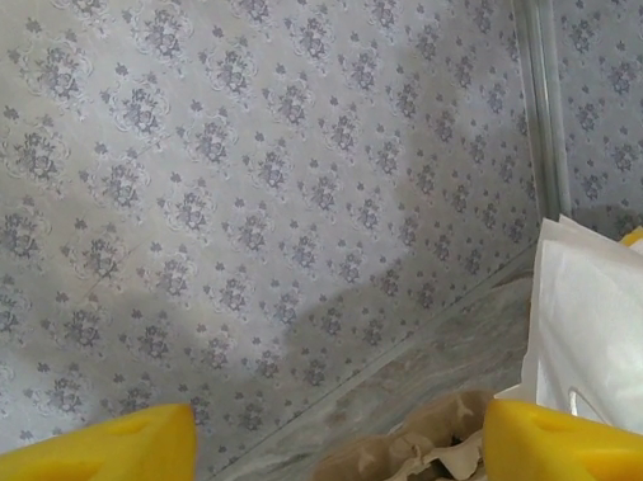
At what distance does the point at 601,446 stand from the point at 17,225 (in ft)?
1.898

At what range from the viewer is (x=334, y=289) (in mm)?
753

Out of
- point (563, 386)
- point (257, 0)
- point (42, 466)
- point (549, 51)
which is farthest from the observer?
point (549, 51)

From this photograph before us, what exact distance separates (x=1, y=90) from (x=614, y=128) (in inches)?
32.55

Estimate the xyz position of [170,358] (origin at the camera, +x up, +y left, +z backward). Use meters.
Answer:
(-0.154, 0.196, -0.650)

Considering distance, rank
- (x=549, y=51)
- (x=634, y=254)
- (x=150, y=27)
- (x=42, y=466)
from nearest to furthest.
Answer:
(x=42, y=466), (x=634, y=254), (x=150, y=27), (x=549, y=51)

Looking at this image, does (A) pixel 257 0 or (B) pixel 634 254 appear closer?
(B) pixel 634 254

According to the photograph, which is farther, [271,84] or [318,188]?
[318,188]

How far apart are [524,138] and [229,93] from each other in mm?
543

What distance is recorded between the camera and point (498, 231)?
2.976 ft

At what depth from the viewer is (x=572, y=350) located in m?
0.264

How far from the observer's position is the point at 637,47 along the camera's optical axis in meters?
0.686

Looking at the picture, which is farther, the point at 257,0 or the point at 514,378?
the point at 514,378

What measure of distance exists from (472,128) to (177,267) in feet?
1.669

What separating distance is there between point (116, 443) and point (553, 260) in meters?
0.249

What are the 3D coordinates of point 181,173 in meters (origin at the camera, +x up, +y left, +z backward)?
(0.080, 0.166, -0.593)

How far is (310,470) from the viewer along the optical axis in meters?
0.668

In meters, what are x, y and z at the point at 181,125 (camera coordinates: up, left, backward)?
(0.134, 0.162, -0.578)

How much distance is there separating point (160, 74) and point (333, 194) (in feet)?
0.907

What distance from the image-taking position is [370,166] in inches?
28.55

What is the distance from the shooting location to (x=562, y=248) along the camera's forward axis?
264 mm

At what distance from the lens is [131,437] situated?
77mm

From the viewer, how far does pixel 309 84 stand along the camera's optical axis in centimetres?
64.3
